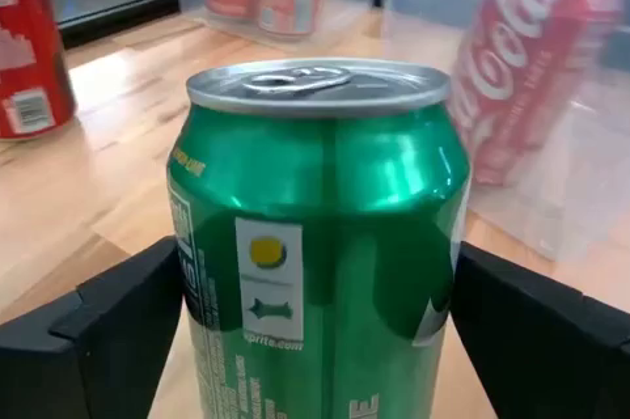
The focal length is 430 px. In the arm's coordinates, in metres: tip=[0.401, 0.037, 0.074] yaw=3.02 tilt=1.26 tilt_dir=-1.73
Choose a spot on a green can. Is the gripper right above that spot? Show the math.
Green can: at (320, 165)
Where the gripper would land: (315, 261)
Offset right in the picture ≈ -0.007 m
Offset up in the picture ≈ -0.017 m (measured in the arm's xy plane; from this camera angle, the point appears above the landing spot)
Picture right, in the arm's axes = (cos(yaw), sin(yaw)) = (cos(3.02), sin(3.02)) = (-0.993, 0.121)
Picture up, in the arm's axes = (-sin(yaw), cos(yaw)) = (-0.121, -0.993)
Move = offset right × picture right + offset up × picture up = -0.007 × (-0.993, 0.121) + (-0.017) × (-0.121, -0.993) = (0.009, 0.016) m
Goal = tip + move = (0.401, 0.037) + (0.009, 0.016) = (0.410, 0.053) m
Distance to move = √(0.009² + 0.016²) = 0.018 m
Lined up (within 0.02 m)? 0.018 < 0.02, so yes
